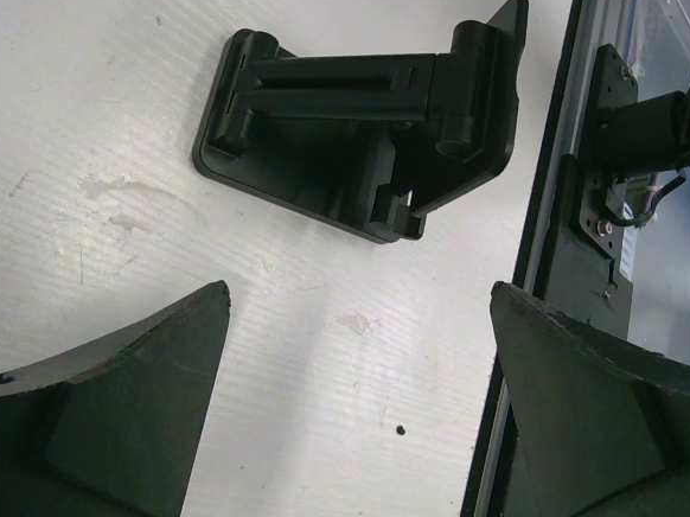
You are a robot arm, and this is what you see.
How much farther forward along the gripper's axis is the black bracket at x=363, y=144 than the fingertips in meters?
~0.105 m.
Could you tell me how far to the left or right the black bracket at x=363, y=144 is from the fingers in meters?
Right: 0.001 m.
